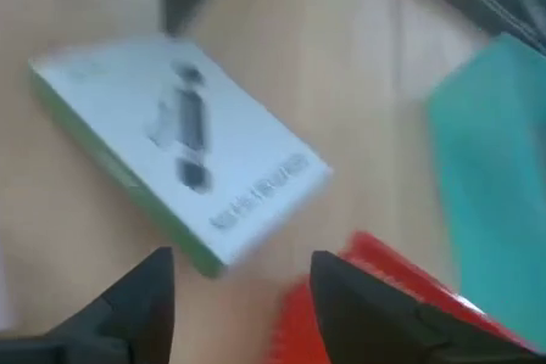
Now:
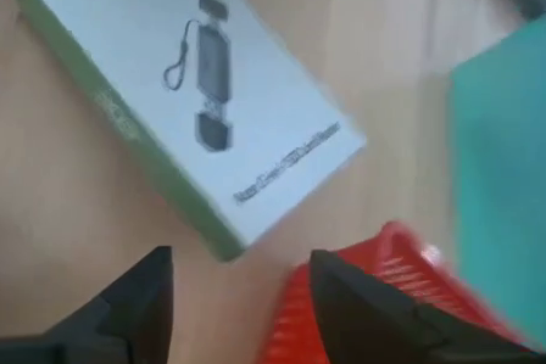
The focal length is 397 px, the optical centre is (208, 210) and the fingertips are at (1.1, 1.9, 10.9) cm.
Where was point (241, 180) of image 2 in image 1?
[218, 209]
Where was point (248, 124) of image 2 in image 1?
[223, 164]
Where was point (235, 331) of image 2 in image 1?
[238, 344]
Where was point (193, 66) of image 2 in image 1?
[173, 123]
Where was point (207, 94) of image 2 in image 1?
[187, 142]
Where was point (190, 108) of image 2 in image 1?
[172, 157]
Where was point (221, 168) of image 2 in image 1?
[201, 199]
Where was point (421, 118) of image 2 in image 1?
[397, 138]
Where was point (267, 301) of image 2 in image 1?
[266, 315]
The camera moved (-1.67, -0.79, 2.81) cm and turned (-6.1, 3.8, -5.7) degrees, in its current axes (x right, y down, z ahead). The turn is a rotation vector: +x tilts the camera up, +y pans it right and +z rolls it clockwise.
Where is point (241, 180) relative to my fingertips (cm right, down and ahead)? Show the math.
In image 1: (218, 209)
Lens distortion: small
With the camera's turn undone = (218, 209) rotated by (6.1, -3.8, 5.7) degrees = (194, 166)
Shift in x = 194 - 241 = -47 px
Pixels from centre = 194 - 208 = -14 px
Depth = (focal length · move right - pixels from centre · move ahead) / shift = (397 · (-1.67) - (-14) · 2.81) / (-47) = (-662.99 - (-39.34)) / (-47) = -623.65 / (-47) = 13.3 cm
Right of the camera = (x - centre x) · depth / focal length = (241 - 208) · 13.3 / 397 = 1.1 cm
Down from the camera = (y - centre y) · depth / focal length = (180 - 210) · 13.3 / 397 = -1.0 cm
Offset = (right, down, depth) - fingertips = (1.1, -1.0, 13.3) - (1.1, 1.9, 10.9) = (0.0, -2.9, 2.4) cm
If I closed now, would that point be between the fingertips? no
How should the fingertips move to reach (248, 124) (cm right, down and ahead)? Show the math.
In image 1: (223, 164)
Lens distortion: small
With the camera's turn undone = (223, 164) rotated by (6.1, -3.8, 5.7) degrees = (203, 121)
Shift in x = 203 - 248 = -45 px
Pixels from centre = 203 - 208 = -5 px
Depth = (focal length · move right - pixels from centre · move ahead) / shift = (397 · (-1.67) - (-5) · 2.81) / (-45) = (-662.99 - (-14.05)) / (-45) = -648.94 / (-45) = 14.4 cm
Right of the camera = (x - centre x) · depth / focal length = (248 - 208) · 14.4 / 397 = 1.5 cm
Down from the camera = (y - centre y) · depth / focal length = (124 - 210) · 14.4 / 397 = -3.1 cm
Offset = (right, down, depth) - fingertips = (1.5, -3.1, 14.4) - (1.1, 1.9, 10.9) = (0.4, -5.0, 3.5) cm
If I closed now, would that point be between the fingertips? no
